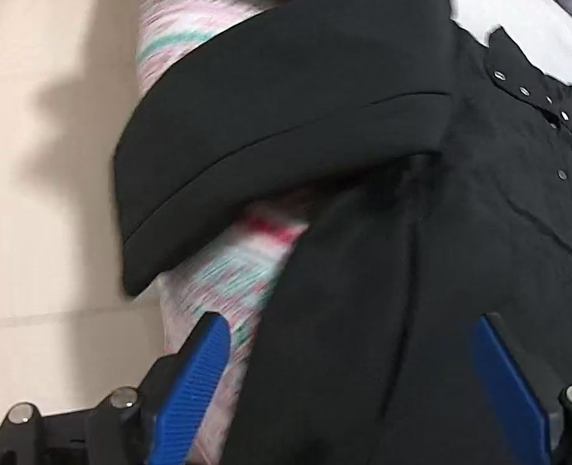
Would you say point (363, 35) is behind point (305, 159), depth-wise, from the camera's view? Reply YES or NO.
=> YES
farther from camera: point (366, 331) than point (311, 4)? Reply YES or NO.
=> NO
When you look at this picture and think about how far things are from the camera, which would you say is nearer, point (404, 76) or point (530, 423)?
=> Point (530, 423)
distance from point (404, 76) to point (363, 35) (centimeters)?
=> 5.8 cm
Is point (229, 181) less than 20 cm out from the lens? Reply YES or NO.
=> NO
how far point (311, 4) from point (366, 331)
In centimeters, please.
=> 29.0 cm
